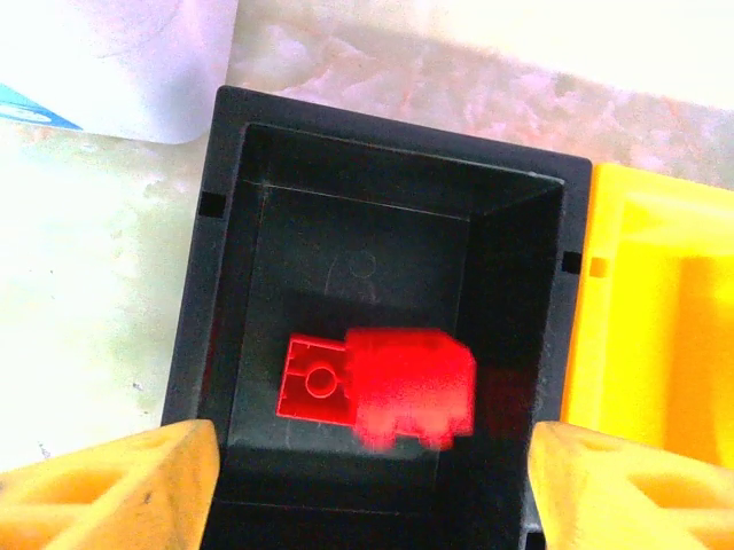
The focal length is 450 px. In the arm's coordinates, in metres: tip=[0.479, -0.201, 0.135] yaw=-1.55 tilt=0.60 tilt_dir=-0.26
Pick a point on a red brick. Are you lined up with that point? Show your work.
Red brick: at (312, 379)
Spot straight below the gripper: (332, 360)
Gap right in the image ≈ -0.007 m
Gap up in the image ≈ -0.008 m
Image right, in the arm's axes = (cos(yaw), sin(yaw)) = (cos(-1.55), sin(-1.55)) = (0.021, -1.000)
Image up, in the arm's axes = (-sin(yaw), cos(yaw)) = (1.000, 0.021)
Move = gap right × image right + gap up × image up = -0.007 × (0.021, -1.000) + (-0.008) × (1.000, 0.021) = (-0.008, 0.007) m
Target = tip + move = (0.479, -0.201) + (-0.008, 0.007) = (0.471, -0.194) m
Length of the move = √((-0.008)² + 0.007²) = 0.011 m
Lined up (within 0.02 m)? 0.011 < 0.02, so yes
